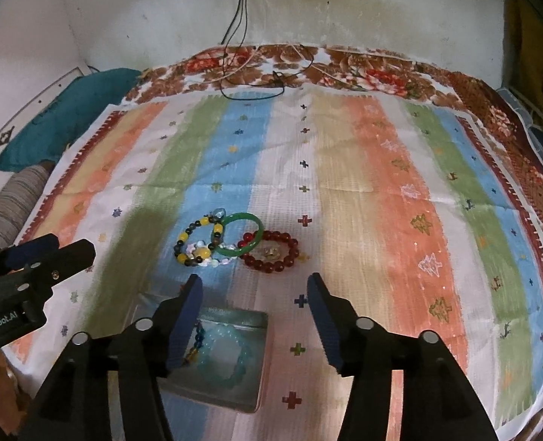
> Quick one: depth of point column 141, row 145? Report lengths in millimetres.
486 millimetres
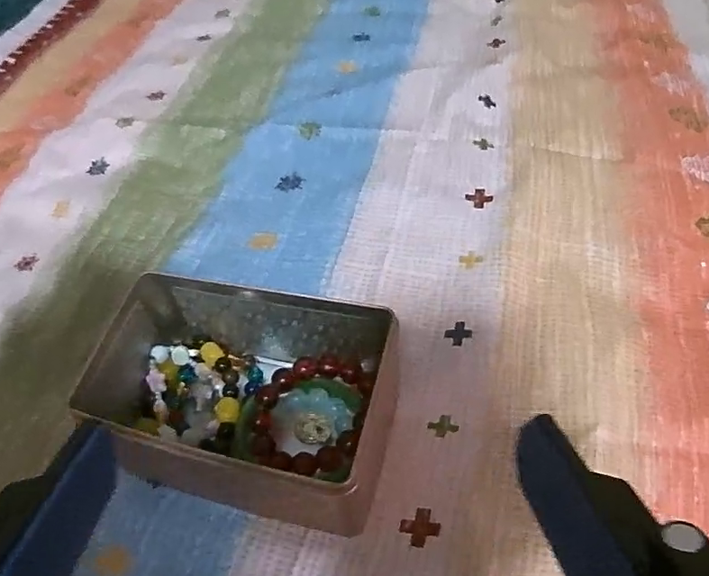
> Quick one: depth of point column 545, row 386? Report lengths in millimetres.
289 millimetres
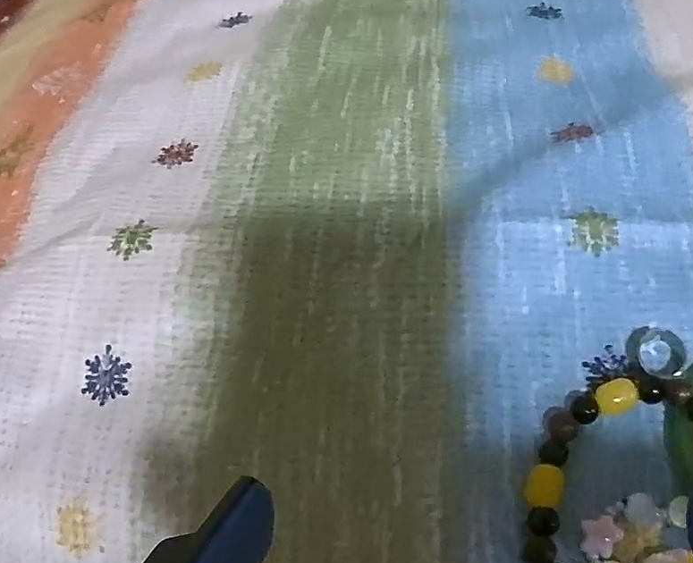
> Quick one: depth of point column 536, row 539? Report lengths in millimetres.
145 millimetres
